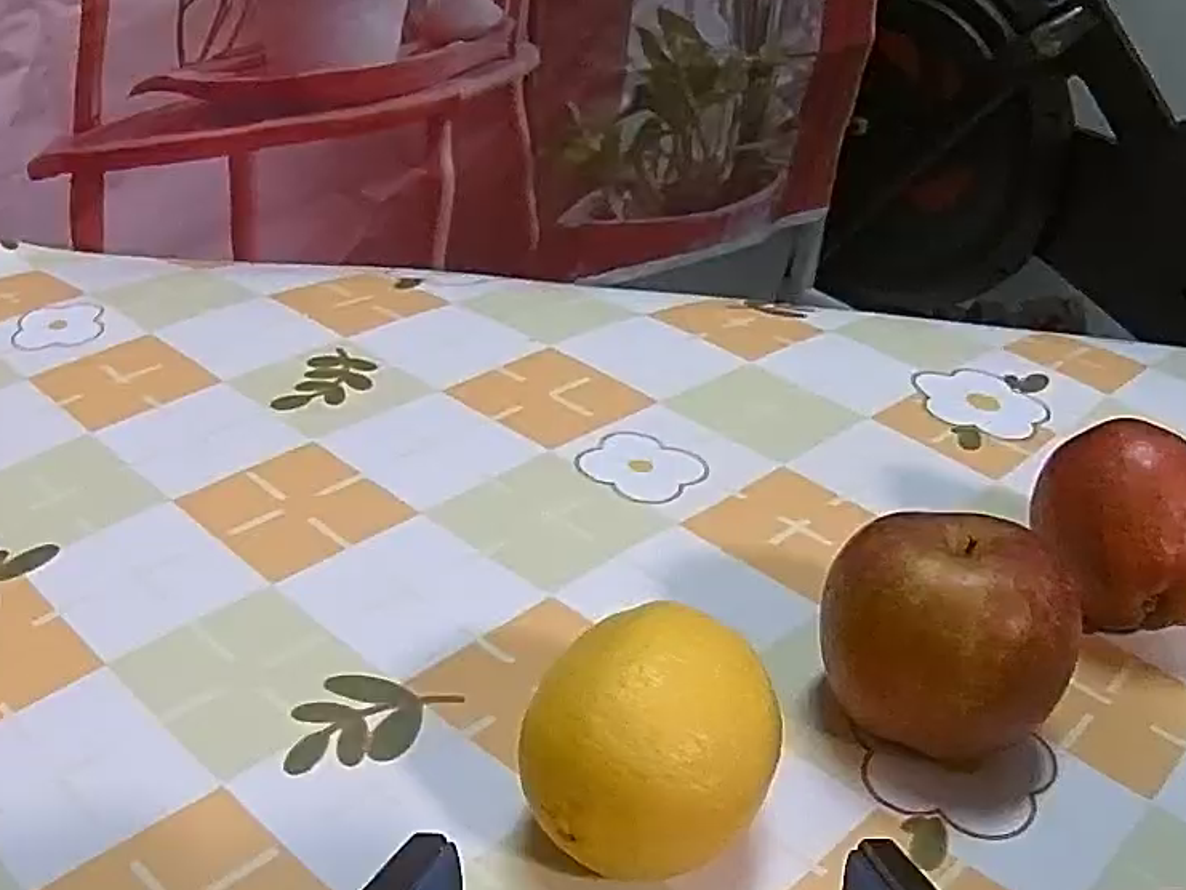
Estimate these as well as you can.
Tell me the width of the lemon in the real world. -> 5.3cm.
Which is farther out, the brighter red apple at pixel x=1143, y=525 or the dull red apple at pixel x=951, y=634? -> The brighter red apple.
Any idea how far the desk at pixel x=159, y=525 is from the brighter red apple at pixel x=1143, y=525? -> 29.4cm.
Can you tell how far the desk is from the camera? -> 34.6cm.
